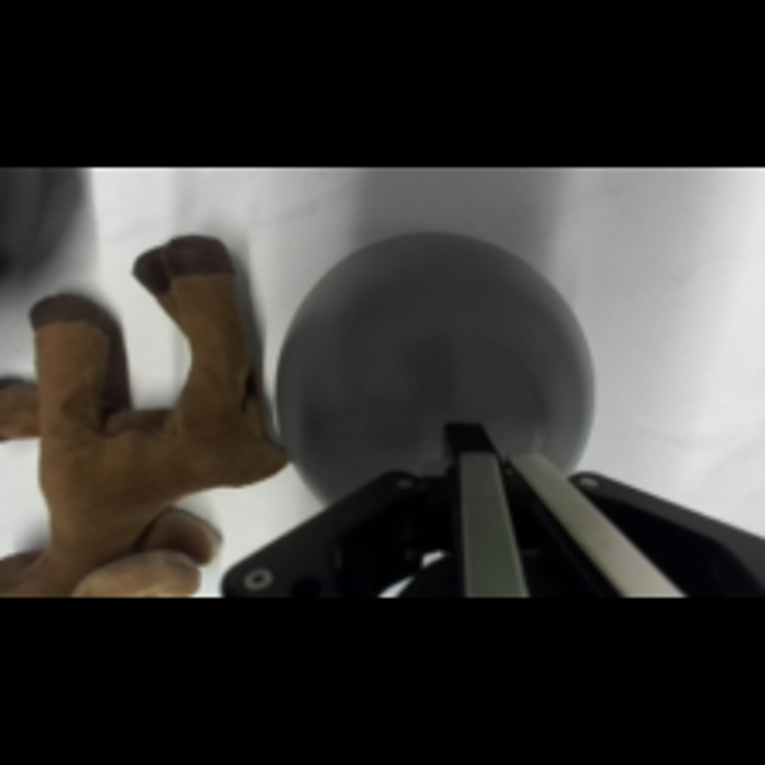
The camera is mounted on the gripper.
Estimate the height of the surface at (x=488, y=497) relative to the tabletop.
The surface at (x=488, y=497) is 143 mm above the tabletop.

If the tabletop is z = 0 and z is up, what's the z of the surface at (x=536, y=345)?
Relative to the tabletop, the height of the surface at (x=536, y=345) is 54 mm.

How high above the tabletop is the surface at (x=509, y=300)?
Relative to the tabletop, the height of the surface at (x=509, y=300) is 47 mm.

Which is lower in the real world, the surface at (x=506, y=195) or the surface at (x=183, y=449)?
Of the surface at (x=506, y=195) and the surface at (x=183, y=449), the surface at (x=506, y=195) is lower.

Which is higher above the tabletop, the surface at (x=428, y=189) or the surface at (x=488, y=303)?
Of the surface at (x=428, y=189) and the surface at (x=488, y=303), the surface at (x=488, y=303) is higher.

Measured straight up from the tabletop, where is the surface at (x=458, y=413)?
Relative to the tabletop, the height of the surface at (x=458, y=413) is 66 mm.

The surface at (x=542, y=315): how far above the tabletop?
Measured up from the tabletop, the surface at (x=542, y=315) is at 44 mm.

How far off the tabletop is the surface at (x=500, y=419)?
The surface at (x=500, y=419) is 65 mm above the tabletop.

